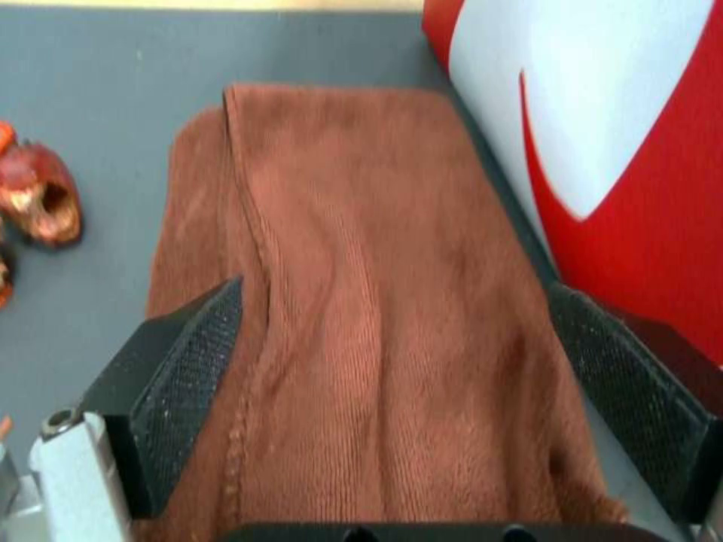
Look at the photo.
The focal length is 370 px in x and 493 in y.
lens-to-takeout bag at pixel (x=603, y=114) distance: 12 centimetres
Euclidean the point at (x=157, y=47)–the towel at pixel (x=361, y=301): 25 centimetres
depth of the point at (x=111, y=462): 7 centimetres
closer to viewer the point at (x=433, y=137) vs the towel at pixel (x=361, y=301): the towel at pixel (x=361, y=301)
the point at (x=163, y=333) distance from lens: 9 centimetres
